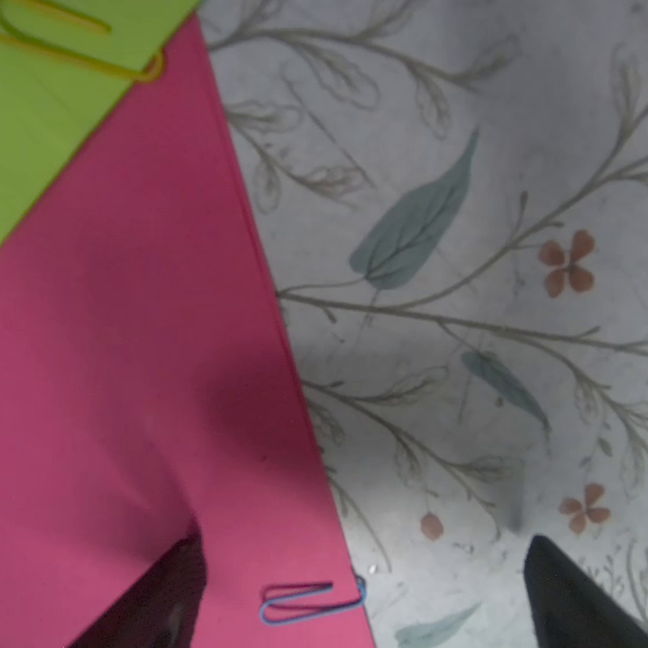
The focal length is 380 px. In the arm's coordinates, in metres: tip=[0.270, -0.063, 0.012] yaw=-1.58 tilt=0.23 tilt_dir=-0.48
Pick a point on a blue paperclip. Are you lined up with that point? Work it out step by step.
Blue paperclip: pixel (310, 604)
Where the gripper would land: (359, 546)
Gap right in the picture ≈ -0.013 m
Gap up in the picture ≈ -0.016 m
Picture right, in the arm's axes = (cos(yaw), sin(yaw)) = (cos(-1.58), sin(-1.58)) = (-0.009, -1.000)
Picture up, in the arm's axes = (-sin(yaw), cos(yaw)) = (1.000, -0.009)
Move = gap right × picture right + gap up × picture up = -0.013 × (-0.009, -1.000) + (-0.016) × (1.000, -0.009) = (-0.016, 0.013) m
Goal = tip + move = (0.270, -0.063) + (-0.016, 0.013) = (0.254, -0.050) m
Length of the move = √((-0.016)² + 0.013²) = 0.021 m
Lined up (within 0.02 m)? 0.021 ≥ 0.02, so no
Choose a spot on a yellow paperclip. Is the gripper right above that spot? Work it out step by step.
Yellow paperclip: pixel (59, 54)
Where the gripper would land: (359, 546)
Gap right in the picture ≈ -0.052 m
Gap up in the picture ≈ 0.102 m
Picture right, in the arm's axes = (cos(yaw), sin(yaw)) = (cos(-1.58), sin(-1.58)) = (-0.009, -1.000)
Picture up, in the arm's axes = (-sin(yaw), cos(yaw)) = (1.000, -0.009)
Move = gap right × picture right + gap up × picture up = -0.052 × (-0.009, -1.000) + 0.102 × (1.000, -0.009) = (0.102, 0.051) m
Goal = tip + move = (0.270, -0.063) + (0.102, 0.051) = (0.372, -0.012) m
Length of the move = √(0.102² + 0.051²) = 0.114 m
Lined up (within 0.02 m)? 0.114 ≥ 0.02, so no
